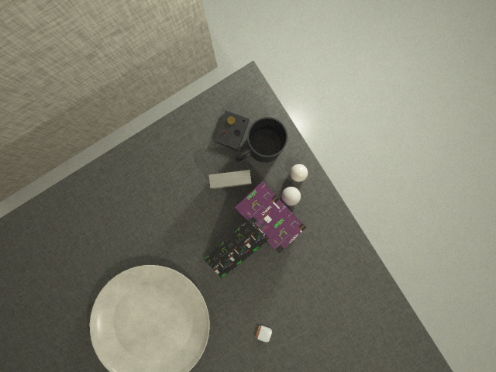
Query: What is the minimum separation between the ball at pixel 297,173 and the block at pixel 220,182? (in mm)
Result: 91 mm.
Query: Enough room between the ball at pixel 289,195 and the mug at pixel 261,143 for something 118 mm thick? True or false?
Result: False.
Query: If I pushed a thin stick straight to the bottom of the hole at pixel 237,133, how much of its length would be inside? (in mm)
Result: 8 mm.
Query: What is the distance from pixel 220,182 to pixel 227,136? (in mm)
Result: 128 mm.
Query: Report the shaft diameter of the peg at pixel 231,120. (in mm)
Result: 18 mm.
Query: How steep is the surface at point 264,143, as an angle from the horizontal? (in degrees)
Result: 0°.
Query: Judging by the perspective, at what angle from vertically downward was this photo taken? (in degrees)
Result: 2°.
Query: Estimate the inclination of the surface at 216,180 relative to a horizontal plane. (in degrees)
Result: 0°.
